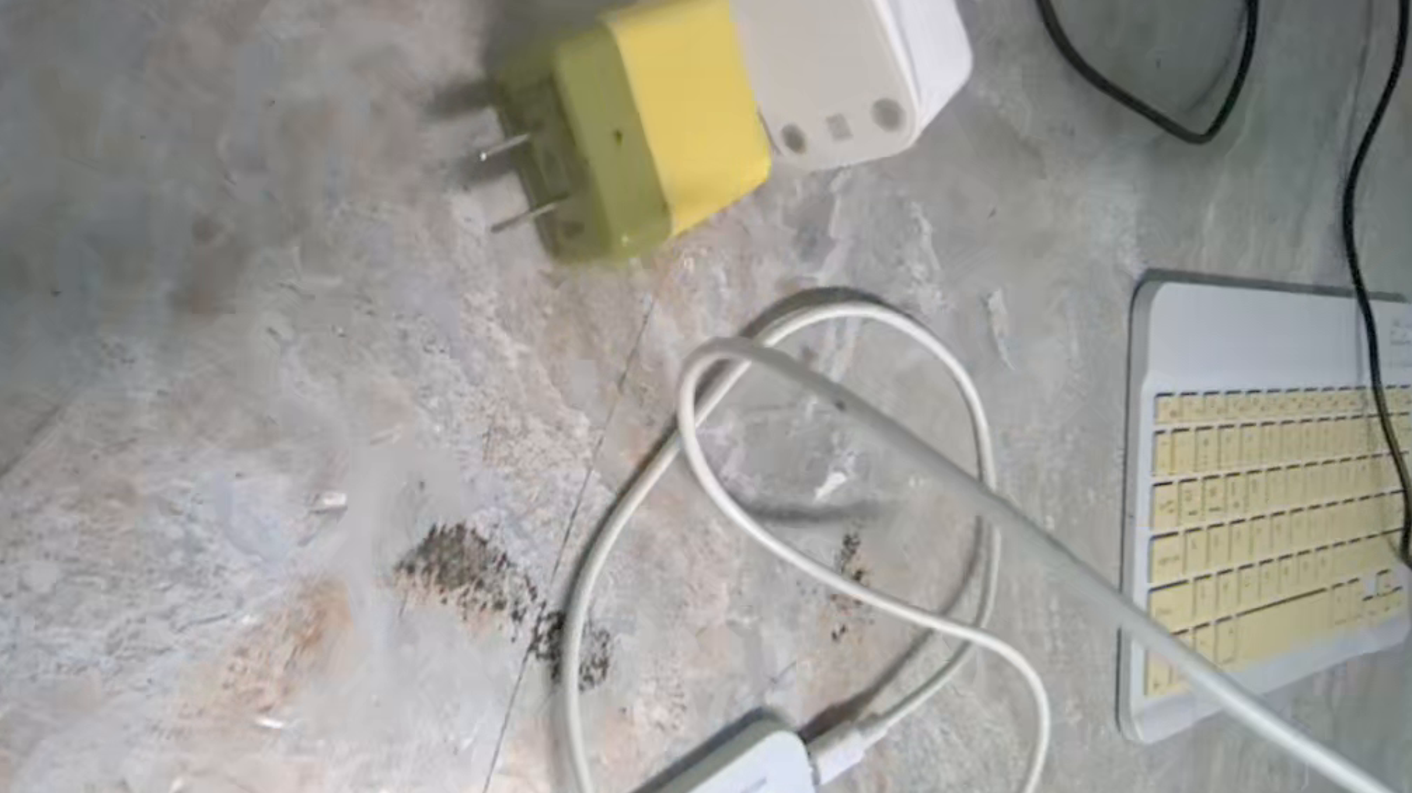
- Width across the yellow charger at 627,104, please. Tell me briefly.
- 5.0 cm, roughly.
